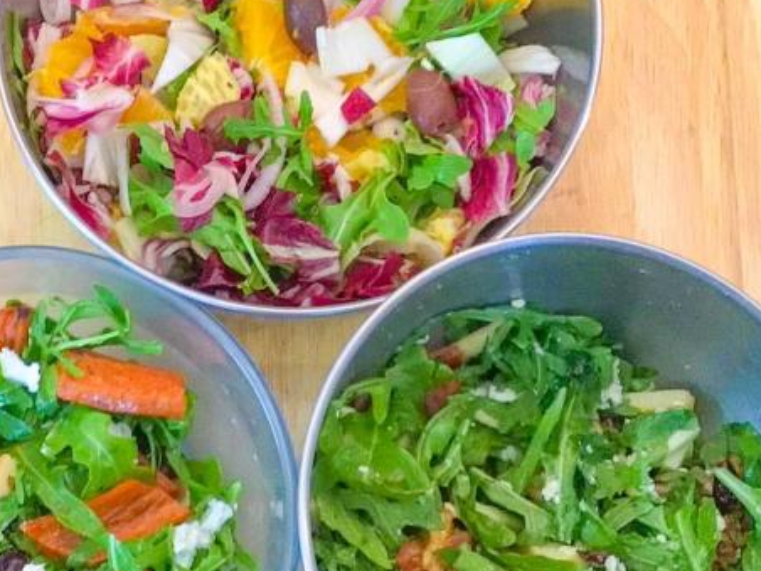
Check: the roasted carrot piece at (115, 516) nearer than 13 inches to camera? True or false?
False.
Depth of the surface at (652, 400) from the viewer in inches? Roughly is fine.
Roughly 29 inches.
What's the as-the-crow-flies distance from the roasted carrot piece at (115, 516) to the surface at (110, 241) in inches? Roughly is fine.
Roughly 4 inches.
